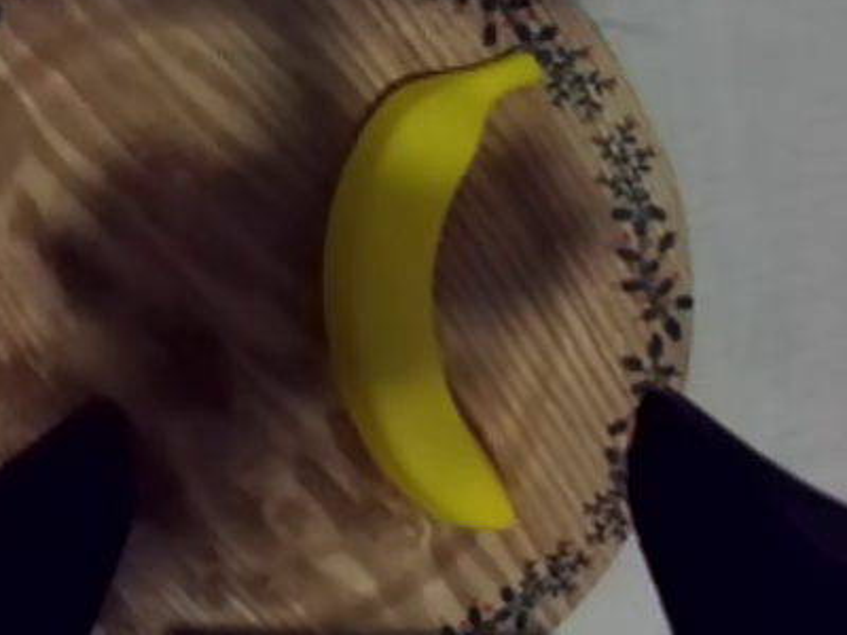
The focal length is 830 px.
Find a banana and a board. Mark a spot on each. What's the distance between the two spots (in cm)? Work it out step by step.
Banana: at (409, 295), depth ≈ 22.4 cm
Board: at (60, 200), depth ≈ 23.1 cm
Offset across the image ≈ 10.8 cm
Depth offset = 23.1 - 22.4 = 0.7 cm
Total distance = √(offset across the image² + depth offset²) = √(10.8² + 0.7²) = 10.8 cm
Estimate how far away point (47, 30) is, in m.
0.223
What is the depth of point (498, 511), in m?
0.242
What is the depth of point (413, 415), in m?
0.225
